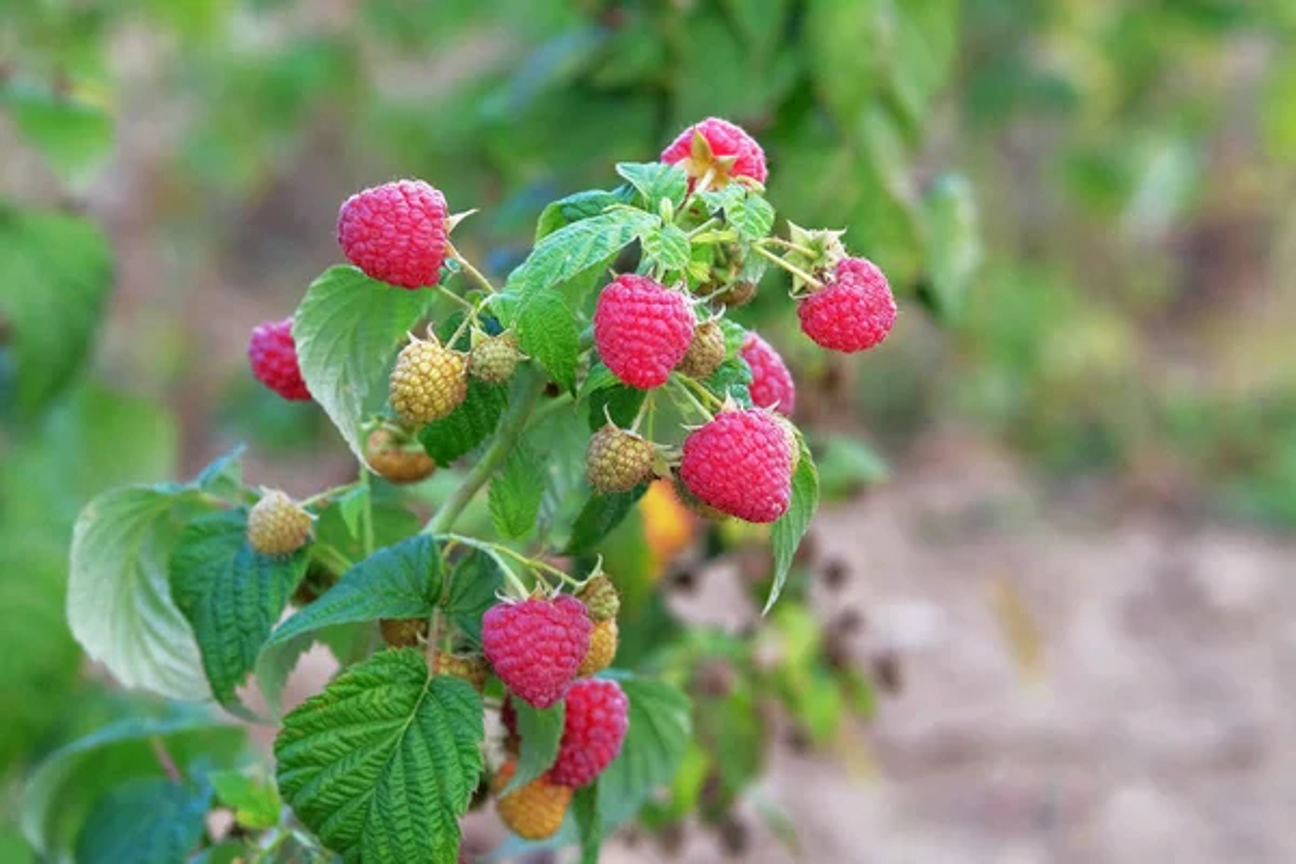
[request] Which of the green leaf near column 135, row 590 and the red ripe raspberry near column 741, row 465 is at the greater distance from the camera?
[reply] the green leaf
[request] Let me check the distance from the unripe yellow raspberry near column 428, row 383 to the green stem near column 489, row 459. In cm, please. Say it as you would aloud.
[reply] four centimetres
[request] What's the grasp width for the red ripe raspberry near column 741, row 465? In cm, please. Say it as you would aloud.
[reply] two centimetres
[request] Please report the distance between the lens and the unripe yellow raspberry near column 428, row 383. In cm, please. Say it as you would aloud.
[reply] forty-five centimetres
